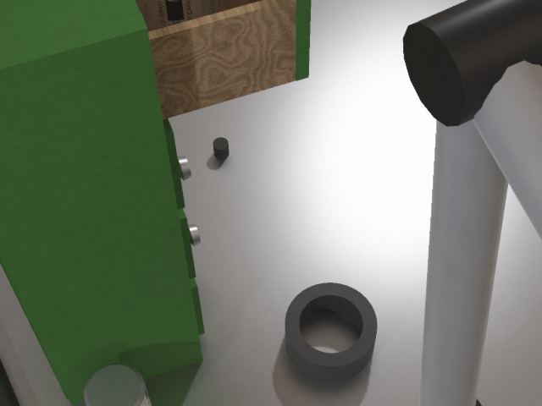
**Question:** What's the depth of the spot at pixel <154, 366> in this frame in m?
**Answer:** 1.211

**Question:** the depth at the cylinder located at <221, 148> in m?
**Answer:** 1.383

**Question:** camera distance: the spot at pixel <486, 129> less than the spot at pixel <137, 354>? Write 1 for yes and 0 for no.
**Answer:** 1

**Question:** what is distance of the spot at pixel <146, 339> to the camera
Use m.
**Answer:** 1.146

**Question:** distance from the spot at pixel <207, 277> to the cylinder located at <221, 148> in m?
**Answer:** 0.186

